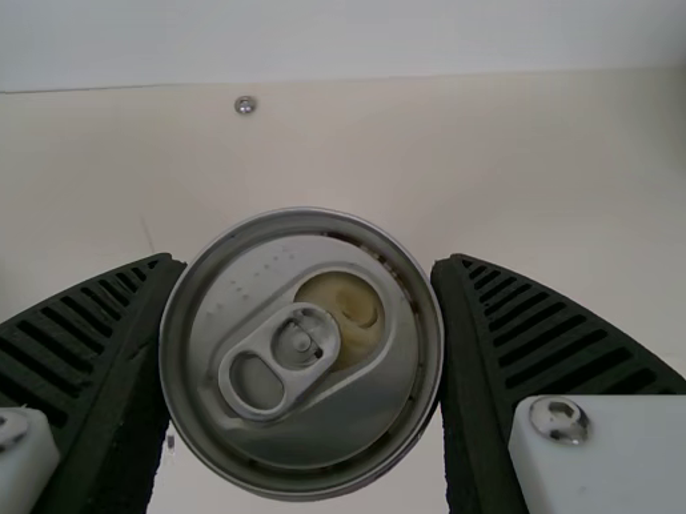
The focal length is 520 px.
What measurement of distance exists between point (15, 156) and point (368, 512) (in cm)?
29.4

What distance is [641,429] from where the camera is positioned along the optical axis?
67 millimetres

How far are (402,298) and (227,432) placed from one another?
0.136ft

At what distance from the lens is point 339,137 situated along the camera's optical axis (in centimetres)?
33.0

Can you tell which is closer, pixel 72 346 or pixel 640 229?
pixel 72 346

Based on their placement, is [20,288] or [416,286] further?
[20,288]

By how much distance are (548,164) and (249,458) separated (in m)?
0.29

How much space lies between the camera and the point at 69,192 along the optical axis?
31.4cm

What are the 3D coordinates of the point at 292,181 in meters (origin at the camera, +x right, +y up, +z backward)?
(-0.031, 0.047, -0.321)

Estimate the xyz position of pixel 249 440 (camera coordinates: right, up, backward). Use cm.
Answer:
(-1.7, -3.3, -9.7)

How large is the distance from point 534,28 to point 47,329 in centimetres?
31.5

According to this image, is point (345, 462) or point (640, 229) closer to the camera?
point (345, 462)

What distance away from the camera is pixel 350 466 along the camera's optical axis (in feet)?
0.32

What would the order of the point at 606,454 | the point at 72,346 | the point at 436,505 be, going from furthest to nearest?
the point at 436,505 > the point at 72,346 > the point at 606,454

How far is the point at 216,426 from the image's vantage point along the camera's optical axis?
0.10 m

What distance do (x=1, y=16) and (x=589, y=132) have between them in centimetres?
35.7

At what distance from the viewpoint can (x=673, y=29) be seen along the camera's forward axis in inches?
12.49

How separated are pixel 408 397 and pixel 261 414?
27 millimetres

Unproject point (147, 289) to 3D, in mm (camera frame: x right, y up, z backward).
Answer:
(-40, -7, -107)

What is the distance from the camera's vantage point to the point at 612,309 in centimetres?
30.9

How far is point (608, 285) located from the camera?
0.31 metres

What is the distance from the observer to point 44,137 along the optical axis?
323mm

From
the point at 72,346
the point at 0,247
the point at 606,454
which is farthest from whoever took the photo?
the point at 0,247
